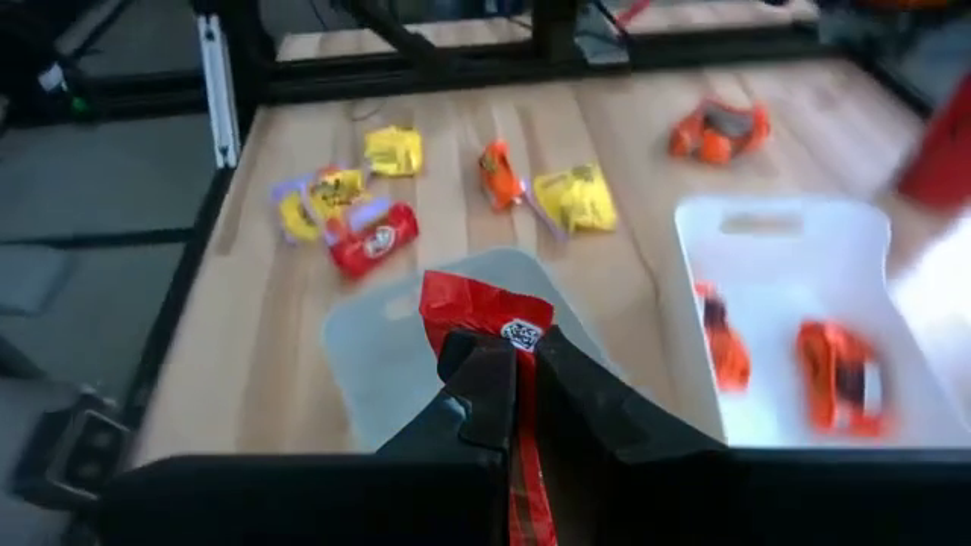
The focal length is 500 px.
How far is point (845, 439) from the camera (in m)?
0.302
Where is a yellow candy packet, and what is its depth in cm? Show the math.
Location: (571, 191)
Edges: (539, 212), (610, 194)
Size in the image = sqrt((610 - 539)^2 + (212 - 194)^2) = 73 px
Actual size: about 6.5 cm
Depth = focal length * actual size / size in the image = 500 * 6.5 / 73 = 44.5 cm
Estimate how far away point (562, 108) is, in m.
0.555
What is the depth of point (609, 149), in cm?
50.5
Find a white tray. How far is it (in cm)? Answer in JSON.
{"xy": [786, 252], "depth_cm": 35.9}
